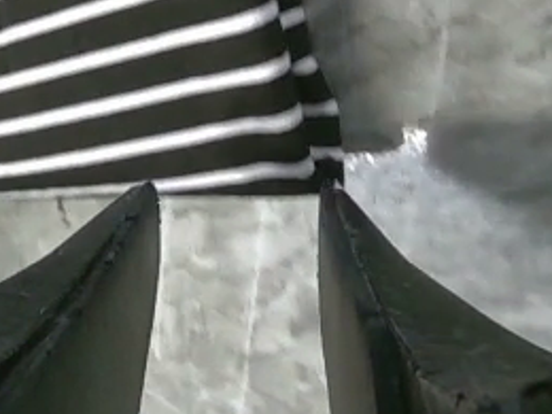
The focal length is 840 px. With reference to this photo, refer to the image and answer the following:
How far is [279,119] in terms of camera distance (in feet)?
0.49

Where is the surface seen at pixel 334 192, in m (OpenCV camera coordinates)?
(0.010, -0.003, 0.143)

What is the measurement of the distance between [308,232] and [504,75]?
0.195ft

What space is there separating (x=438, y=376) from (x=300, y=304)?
124mm

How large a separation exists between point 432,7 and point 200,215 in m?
0.08

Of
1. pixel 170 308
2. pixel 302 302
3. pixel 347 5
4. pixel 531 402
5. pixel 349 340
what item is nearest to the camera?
pixel 531 402

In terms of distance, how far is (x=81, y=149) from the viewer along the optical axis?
0.589ft

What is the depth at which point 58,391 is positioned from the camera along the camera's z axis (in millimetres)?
87

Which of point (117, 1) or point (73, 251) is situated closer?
point (73, 251)

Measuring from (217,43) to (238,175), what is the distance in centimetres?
2.6

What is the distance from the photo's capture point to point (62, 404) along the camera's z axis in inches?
3.50

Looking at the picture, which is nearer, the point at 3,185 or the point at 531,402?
the point at 531,402

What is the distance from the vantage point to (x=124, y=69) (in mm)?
162

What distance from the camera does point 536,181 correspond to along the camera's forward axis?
0.15m

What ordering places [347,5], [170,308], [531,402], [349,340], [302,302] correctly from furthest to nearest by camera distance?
[170,308] → [302,302] → [347,5] → [349,340] → [531,402]

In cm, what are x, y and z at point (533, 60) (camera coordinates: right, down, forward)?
(4.3, -2.5, 13.9)

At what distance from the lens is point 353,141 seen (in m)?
0.17

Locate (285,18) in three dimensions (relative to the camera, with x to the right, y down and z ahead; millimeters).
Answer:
(2, -35, 152)

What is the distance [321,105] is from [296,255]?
0.04 m

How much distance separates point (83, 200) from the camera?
227 millimetres

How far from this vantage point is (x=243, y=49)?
0.474 ft

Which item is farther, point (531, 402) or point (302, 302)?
point (302, 302)

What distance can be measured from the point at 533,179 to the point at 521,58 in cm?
2.2
